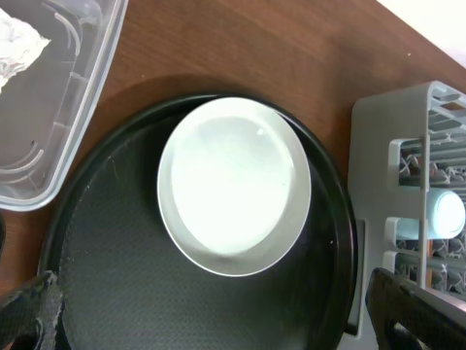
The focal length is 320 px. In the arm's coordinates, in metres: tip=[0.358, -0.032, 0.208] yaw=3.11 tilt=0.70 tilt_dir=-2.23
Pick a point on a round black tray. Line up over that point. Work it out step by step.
Round black tray: pixel (100, 262)
Spot straight below the gripper: (110, 230)
Error right in the picture ≈ -0.008 m
Error up in the picture ≈ -0.028 m
Picture right, in the arm's axes = (cos(yaw), sin(yaw)) = (cos(3.11), sin(3.11)) = (-1.000, 0.032)
Picture up, in the arm's axes = (-sin(yaw), cos(yaw)) = (-0.032, -1.000)
Move = error right × picture right + error up × picture up = -0.008 × (-1.000, 0.032) + (-0.028) × (-0.032, -1.000) = (0.009, 0.028) m
New position = tip + move = (0.358, -0.032) + (0.009, 0.028) = (0.367, -0.004) m
Length of the move = √(0.009² + 0.028²) = 0.029 m
Lined up before moving (within 0.02 m)? 0.029 ≥ 0.02, so no
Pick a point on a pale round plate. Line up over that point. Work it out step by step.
Pale round plate: pixel (234, 185)
Spot straight below the gripper: (110, 230)
Error right in the picture ≈ 0.130 m
Error up in the picture ≈ 0.047 m
Picture right, in the arm's axes = (cos(yaw), sin(yaw)) = (cos(3.11), sin(3.11)) = (-1.000, 0.032)
Picture up, in the arm's axes = (-sin(yaw), cos(yaw)) = (-0.032, -1.000)
Move = error right × picture right + error up × picture up = 0.130 × (-1.000, 0.032) + 0.047 × (-0.032, -1.000) = (-0.132, -0.043) m
New position = tip + move = (0.358, -0.032) + (-0.132, -0.043) = (0.226, -0.075) m
Length of the move = √((-0.132)² + (-0.043)²) = 0.139 m
Lined up before moving (within 0.02 m)? 0.139 ≥ 0.02, so no
